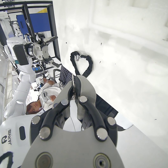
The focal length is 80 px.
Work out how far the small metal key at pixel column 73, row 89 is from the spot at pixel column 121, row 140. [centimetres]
154.8 cm.
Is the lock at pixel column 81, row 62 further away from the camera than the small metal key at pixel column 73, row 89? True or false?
True.
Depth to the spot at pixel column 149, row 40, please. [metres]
0.186 m.
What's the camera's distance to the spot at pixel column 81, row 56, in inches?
16.6 in.
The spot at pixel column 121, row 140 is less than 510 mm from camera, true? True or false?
False.
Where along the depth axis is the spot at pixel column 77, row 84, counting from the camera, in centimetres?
11.6 cm.
